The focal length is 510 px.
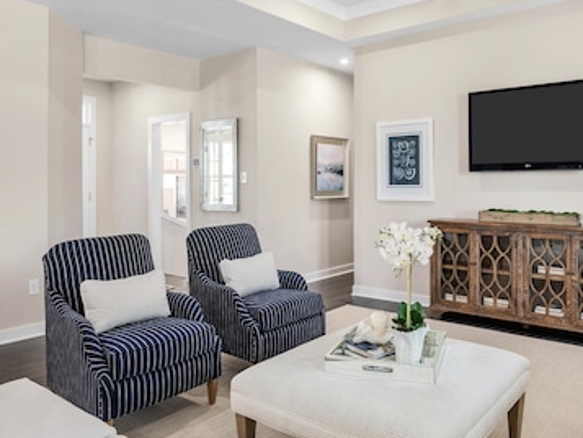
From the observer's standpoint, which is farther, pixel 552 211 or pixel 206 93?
pixel 206 93

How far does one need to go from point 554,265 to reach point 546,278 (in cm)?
12

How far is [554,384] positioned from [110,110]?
6.58 meters

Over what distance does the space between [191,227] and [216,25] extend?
8.30 feet

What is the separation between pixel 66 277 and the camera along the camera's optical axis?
284 centimetres

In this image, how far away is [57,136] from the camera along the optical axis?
15.0ft

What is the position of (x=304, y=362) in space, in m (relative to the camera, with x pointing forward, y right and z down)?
(2.21, 0.06, 0.62)

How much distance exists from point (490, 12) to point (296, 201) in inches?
113

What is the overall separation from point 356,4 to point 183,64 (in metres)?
2.18

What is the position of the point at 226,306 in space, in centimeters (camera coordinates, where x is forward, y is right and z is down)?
(326, -40, 55)

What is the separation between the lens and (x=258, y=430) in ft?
8.18

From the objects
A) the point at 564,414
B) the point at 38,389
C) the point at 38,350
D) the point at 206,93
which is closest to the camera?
the point at 38,389

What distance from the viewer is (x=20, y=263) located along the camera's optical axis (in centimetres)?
435

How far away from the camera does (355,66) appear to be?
17.7 ft

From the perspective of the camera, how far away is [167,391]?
2.62 m

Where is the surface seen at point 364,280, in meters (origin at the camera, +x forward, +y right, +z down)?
(5.37, 0.80, 0.66)

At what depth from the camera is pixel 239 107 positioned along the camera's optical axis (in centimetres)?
569

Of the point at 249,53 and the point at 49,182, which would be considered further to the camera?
the point at 249,53

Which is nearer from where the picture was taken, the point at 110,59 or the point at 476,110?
the point at 476,110

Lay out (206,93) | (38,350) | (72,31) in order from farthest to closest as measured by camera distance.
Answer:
(206,93) → (72,31) → (38,350)

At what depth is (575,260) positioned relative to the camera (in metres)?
3.58

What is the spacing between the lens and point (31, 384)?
205 cm

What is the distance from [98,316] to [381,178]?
130 inches
